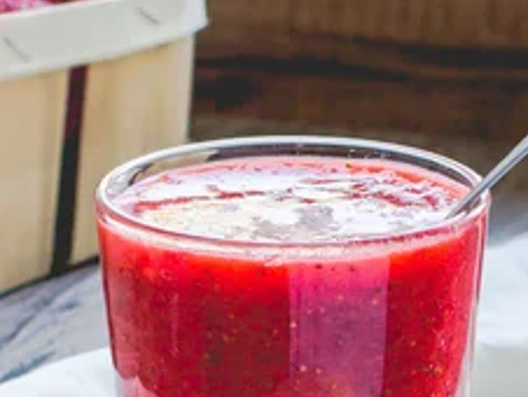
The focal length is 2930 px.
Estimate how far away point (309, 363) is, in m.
0.557
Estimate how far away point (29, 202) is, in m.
0.812
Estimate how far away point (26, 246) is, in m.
0.815
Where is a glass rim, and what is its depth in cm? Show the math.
Position in the image: (269, 148)
Opposite edges: (96, 190), (489, 194)
Size in the image = √((489 − 96)² + (194 − 190)²) = 393 px
True size ≈ 8.0 cm
Distance from the camera = focal length × true size ÷ size in the image = 2930 × 8.0 ÷ 393 = 59.6 cm
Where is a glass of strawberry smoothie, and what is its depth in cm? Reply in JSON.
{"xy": [290, 377], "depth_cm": 55.8}
